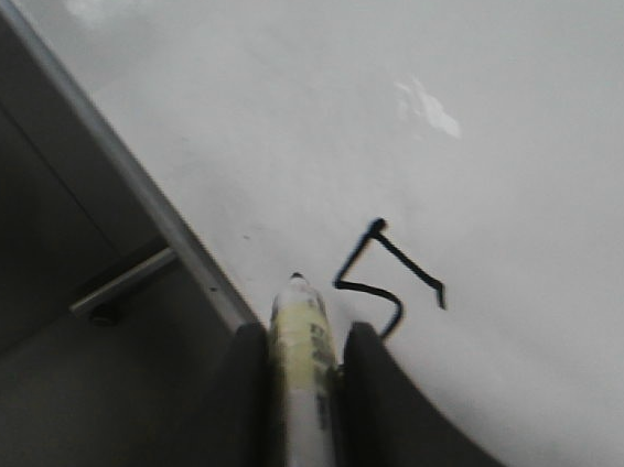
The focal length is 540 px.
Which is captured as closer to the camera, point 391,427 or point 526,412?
point 391,427

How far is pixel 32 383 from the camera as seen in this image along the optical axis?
1391mm

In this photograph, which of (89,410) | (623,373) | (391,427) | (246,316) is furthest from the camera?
(89,410)

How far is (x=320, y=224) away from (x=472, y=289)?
8.3cm

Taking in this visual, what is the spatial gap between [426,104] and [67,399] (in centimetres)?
137.2

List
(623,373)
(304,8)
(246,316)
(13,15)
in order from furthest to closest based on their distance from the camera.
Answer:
(13,15)
(246,316)
(304,8)
(623,373)

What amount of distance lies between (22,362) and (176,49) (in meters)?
1.353

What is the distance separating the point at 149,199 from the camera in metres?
0.363

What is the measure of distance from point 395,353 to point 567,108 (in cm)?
12.0

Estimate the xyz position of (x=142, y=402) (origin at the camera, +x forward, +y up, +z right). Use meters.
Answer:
(1.278, -0.395, -0.395)

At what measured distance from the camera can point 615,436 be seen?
178 mm

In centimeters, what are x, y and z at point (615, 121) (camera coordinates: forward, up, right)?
(17.3, 3.6, 9.7)

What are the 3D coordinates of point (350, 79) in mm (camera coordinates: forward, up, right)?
(249, 71, 18)

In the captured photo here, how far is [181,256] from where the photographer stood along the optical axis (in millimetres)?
335

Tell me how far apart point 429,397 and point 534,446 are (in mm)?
44

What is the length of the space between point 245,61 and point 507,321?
0.195m

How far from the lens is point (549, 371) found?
19.1cm

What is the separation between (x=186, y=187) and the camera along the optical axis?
34.0 centimetres

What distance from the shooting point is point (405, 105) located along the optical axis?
22.8 cm

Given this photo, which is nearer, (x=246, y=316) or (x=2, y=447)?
(x=246, y=316)

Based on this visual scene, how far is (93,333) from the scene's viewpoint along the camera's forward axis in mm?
1405

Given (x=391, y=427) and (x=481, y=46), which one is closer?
(x=391, y=427)

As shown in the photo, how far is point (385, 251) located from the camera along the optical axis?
0.782 ft
